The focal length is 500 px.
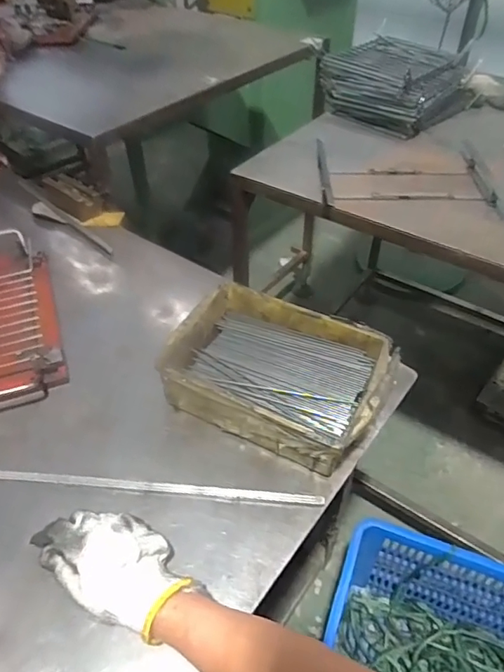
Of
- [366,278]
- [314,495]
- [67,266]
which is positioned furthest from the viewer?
[366,278]

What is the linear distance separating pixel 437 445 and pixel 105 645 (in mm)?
1164

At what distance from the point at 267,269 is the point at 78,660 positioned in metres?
1.636

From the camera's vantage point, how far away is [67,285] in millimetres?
797

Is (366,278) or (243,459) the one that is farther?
(366,278)

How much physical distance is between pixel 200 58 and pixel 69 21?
34.3 cm

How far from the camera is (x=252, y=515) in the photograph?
0.534 metres

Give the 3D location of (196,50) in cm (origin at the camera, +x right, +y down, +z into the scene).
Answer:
(-15.6, -79.7, 140.3)

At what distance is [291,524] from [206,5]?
176.7 centimetres

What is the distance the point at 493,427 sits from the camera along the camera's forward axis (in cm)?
142.9

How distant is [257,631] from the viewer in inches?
14.92

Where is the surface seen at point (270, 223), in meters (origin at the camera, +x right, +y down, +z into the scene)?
(0.074, -0.449, 2.001)

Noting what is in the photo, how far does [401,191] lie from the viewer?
813 millimetres

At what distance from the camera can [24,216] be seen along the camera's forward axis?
0.949m

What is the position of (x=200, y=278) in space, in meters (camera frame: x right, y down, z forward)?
(-0.084, -0.094, 0.815)

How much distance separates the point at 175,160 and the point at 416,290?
49.19 inches

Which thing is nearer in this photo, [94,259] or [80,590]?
[80,590]

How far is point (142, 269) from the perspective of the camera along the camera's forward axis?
843 millimetres

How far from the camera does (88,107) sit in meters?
1.235

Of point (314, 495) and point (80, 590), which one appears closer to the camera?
point (80, 590)

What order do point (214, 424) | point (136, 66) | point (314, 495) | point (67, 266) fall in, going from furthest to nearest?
point (136, 66) → point (67, 266) → point (214, 424) → point (314, 495)

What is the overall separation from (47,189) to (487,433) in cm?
128.1

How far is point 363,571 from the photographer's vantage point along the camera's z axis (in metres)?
1.077
